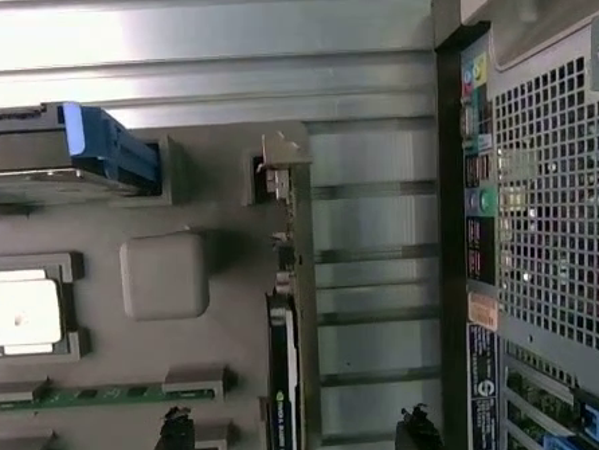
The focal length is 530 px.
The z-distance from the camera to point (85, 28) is 0.319 metres.
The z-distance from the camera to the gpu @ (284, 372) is 0.250 metres.
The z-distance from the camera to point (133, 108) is 0.322 metres.
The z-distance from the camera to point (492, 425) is 0.325 metres.
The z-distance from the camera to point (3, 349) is 0.297 metres.
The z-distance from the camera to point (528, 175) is 0.249 metres.
